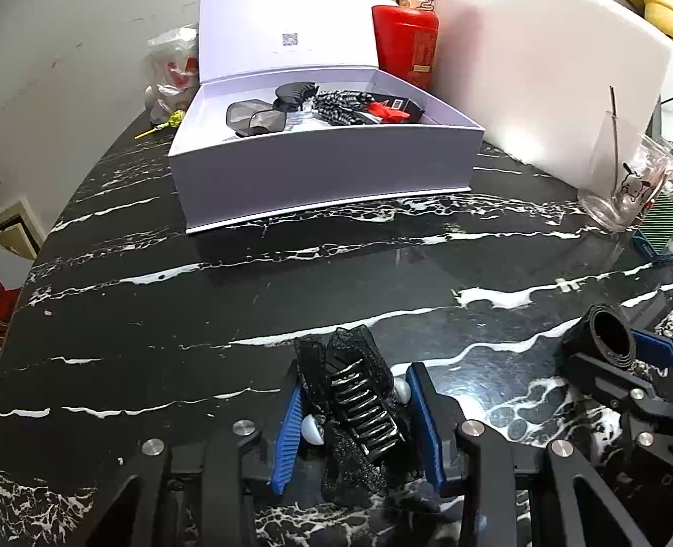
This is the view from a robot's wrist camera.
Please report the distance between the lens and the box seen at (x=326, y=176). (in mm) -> 198mm
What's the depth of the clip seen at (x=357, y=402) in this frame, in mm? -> 98mm
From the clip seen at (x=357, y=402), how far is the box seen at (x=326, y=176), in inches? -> 5.8in
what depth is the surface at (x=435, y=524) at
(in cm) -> 8.5cm
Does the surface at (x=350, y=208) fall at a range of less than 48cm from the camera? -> yes
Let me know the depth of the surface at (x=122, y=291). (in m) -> 0.160m
